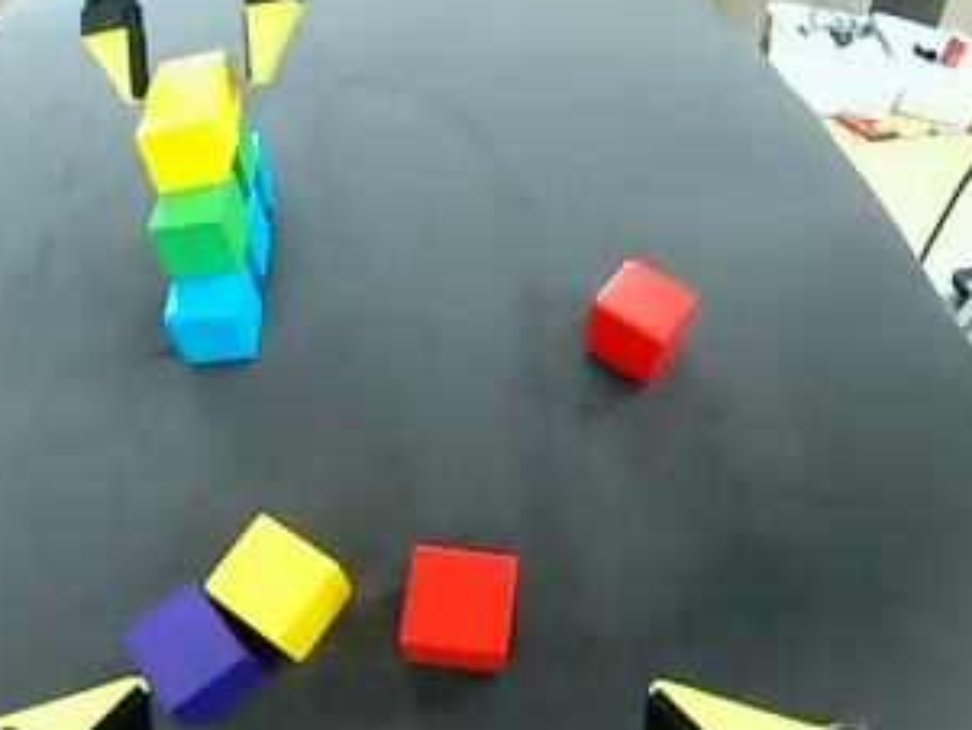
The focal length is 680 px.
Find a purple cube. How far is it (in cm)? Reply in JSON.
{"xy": [182, 641], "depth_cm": 18.9}
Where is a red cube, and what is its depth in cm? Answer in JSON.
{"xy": [463, 592], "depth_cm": 19.0}
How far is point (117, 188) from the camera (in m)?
0.348
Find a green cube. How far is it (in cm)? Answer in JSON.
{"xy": [195, 227], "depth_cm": 23.6}
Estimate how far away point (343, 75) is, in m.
0.378
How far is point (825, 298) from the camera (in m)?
0.263
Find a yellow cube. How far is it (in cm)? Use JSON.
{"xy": [282, 589], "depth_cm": 19.5}
